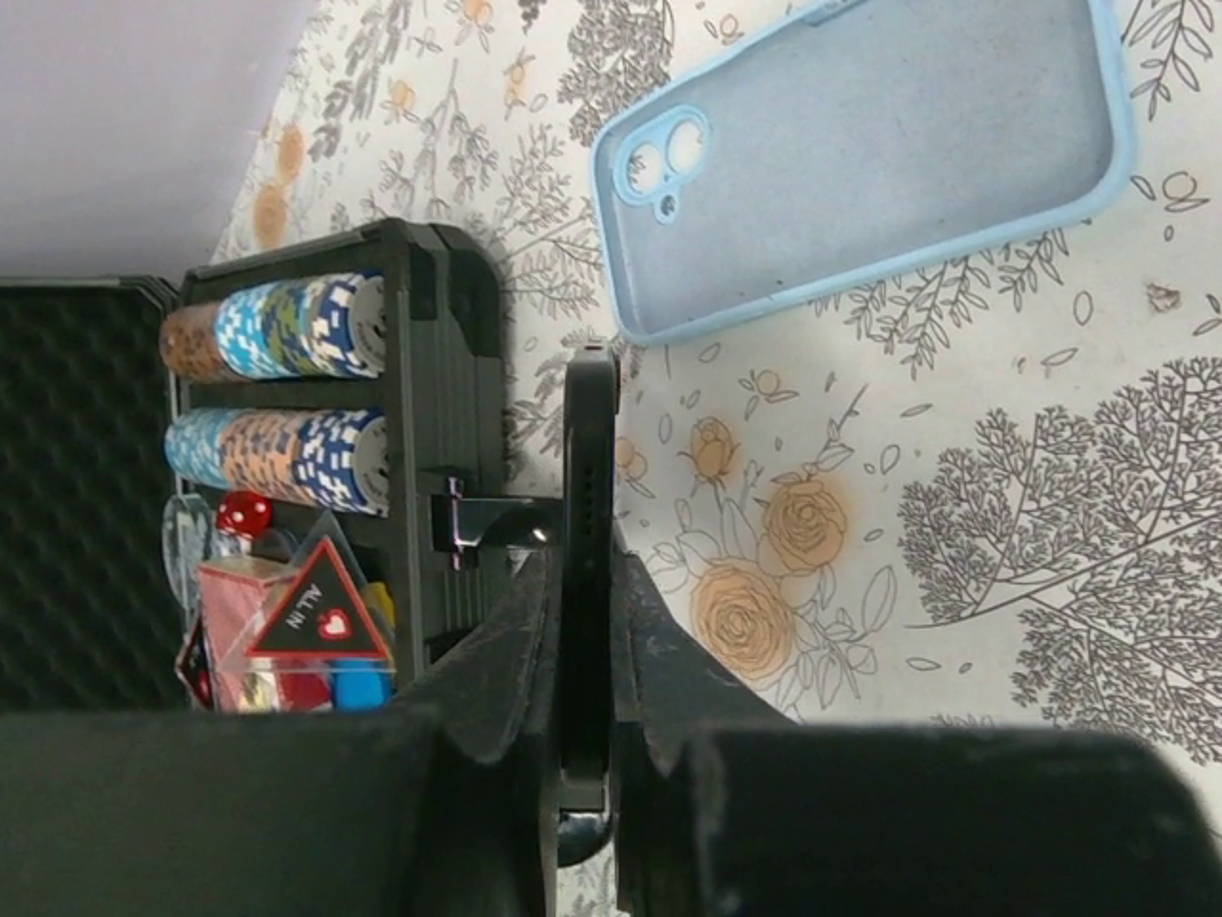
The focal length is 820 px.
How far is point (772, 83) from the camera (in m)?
0.237
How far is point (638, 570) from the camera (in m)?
0.132
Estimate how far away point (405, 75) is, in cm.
36.1
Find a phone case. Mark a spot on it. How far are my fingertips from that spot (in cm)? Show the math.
Where the fingertips would meet: at (591, 571), depth ≈ 14.9 cm
Phone case: at (900, 134), depth ≈ 21.3 cm
Forward = object depth − fingertip depth = 21.3 − 14.9 = 6.4 cm
Right of the fingertips ≈ 8.0 cm
Down from the fingertips ≈ -10.5 cm
Distance = √(forward² + right² + down²) = √(6.4² + 8.0² + (-10.5)²) = 14.7 cm
